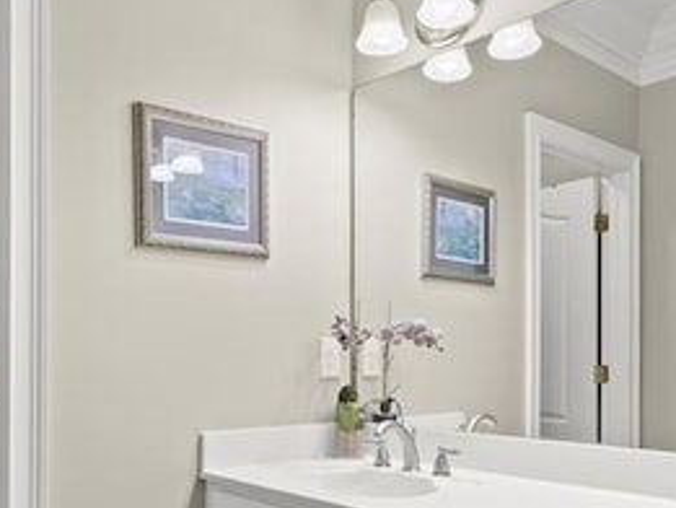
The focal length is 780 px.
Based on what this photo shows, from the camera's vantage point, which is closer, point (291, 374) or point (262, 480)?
point (262, 480)

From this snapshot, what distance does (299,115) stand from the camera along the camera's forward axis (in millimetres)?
2344

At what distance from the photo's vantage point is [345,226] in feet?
7.94

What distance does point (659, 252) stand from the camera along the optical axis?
1.77m

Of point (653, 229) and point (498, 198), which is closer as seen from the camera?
point (653, 229)

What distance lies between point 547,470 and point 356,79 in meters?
1.30

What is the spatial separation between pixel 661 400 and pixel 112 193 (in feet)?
4.46

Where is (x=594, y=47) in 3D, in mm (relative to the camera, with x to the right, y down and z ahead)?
(593, -467, 1925)

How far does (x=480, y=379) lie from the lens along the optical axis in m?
2.16

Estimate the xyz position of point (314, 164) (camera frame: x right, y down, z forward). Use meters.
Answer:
(-0.07, -0.25, 2.36)

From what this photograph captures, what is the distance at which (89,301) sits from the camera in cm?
185

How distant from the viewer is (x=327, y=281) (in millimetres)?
2351

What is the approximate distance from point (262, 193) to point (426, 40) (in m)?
0.62

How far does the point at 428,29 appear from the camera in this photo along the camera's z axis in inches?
89.3

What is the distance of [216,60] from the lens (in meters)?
2.18

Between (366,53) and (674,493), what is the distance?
1469mm

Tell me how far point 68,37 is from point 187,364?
2.73 ft

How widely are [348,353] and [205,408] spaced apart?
52 cm

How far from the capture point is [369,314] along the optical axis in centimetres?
236

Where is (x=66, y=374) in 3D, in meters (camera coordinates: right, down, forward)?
(-0.64, 0.28, 1.79)
